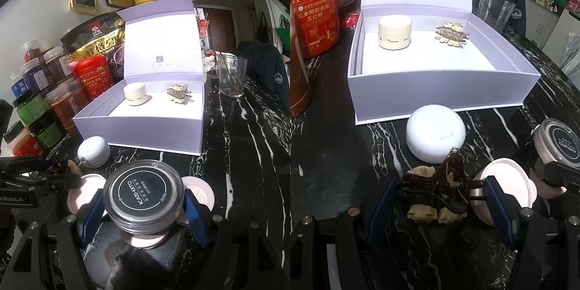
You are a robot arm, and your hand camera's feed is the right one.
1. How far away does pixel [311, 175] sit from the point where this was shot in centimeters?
12.6
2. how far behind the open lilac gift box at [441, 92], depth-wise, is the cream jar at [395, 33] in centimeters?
4.6
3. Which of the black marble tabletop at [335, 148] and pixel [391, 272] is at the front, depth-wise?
pixel [391, 272]
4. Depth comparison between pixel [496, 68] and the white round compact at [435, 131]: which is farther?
pixel [496, 68]
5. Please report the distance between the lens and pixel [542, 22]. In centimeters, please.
153.0
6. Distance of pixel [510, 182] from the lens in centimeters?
13.3
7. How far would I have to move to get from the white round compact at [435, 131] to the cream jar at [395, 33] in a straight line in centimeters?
18.1
